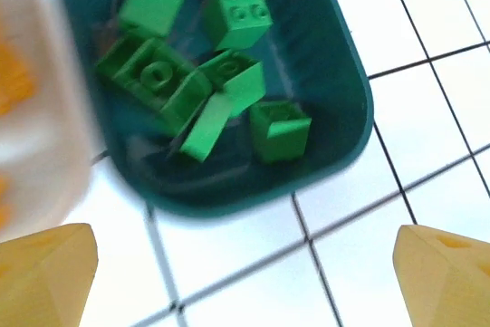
To be horizontally centred in the photo, the white plastic tray at (61, 128) would need to move right.
In the photo, the dark teal rounded plastic tray at (350, 128) appears, relative to the white plastic tray at (61, 128), more to the right.
